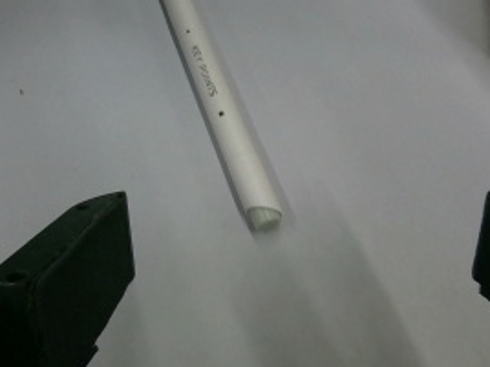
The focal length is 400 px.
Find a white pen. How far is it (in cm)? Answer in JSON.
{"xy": [240, 156], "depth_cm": 15.2}
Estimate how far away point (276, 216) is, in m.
0.14
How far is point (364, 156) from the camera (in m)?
0.17
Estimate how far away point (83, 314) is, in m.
0.07
